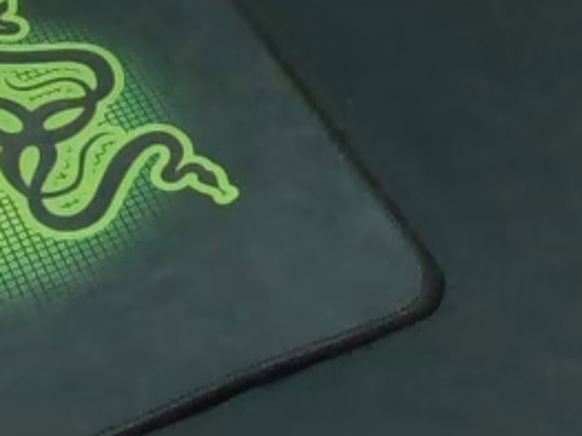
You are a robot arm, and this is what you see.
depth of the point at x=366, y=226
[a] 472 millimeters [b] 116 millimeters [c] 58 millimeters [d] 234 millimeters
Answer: [a] 472 millimeters
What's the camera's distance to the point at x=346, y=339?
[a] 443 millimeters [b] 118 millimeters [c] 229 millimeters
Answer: [a] 443 millimeters
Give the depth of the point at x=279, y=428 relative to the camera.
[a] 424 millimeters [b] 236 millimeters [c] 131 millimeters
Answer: [a] 424 millimeters
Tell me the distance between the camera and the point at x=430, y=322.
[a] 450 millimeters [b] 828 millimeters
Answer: [a] 450 millimeters
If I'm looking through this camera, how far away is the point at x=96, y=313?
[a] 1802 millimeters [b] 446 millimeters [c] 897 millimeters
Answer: [b] 446 millimeters
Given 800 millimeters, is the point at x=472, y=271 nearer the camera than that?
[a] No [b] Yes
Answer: [b] Yes
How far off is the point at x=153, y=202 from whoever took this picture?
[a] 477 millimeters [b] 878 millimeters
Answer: [a] 477 millimeters
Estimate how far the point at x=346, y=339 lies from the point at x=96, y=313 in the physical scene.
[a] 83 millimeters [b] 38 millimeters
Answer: [a] 83 millimeters
